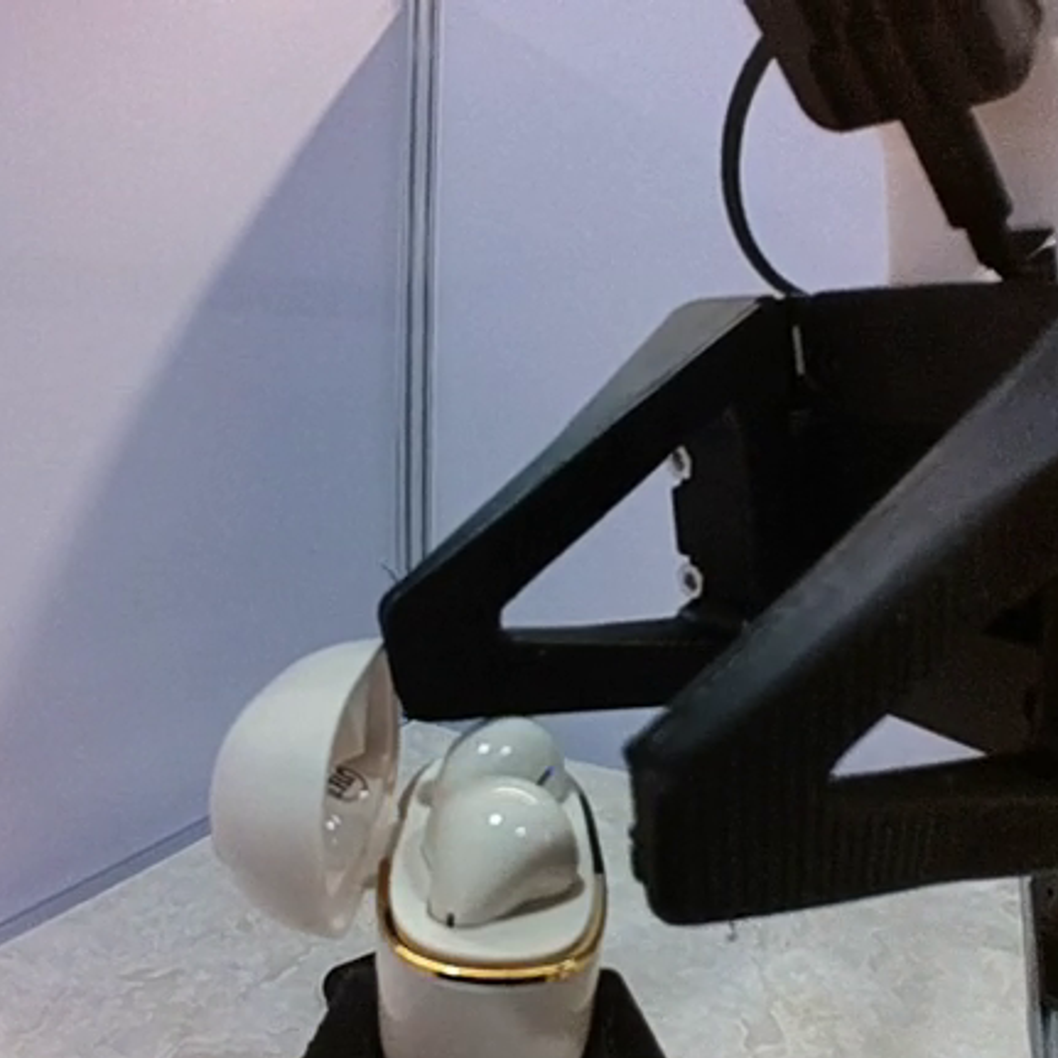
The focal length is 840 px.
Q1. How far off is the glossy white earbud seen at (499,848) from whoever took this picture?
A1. ~3 in

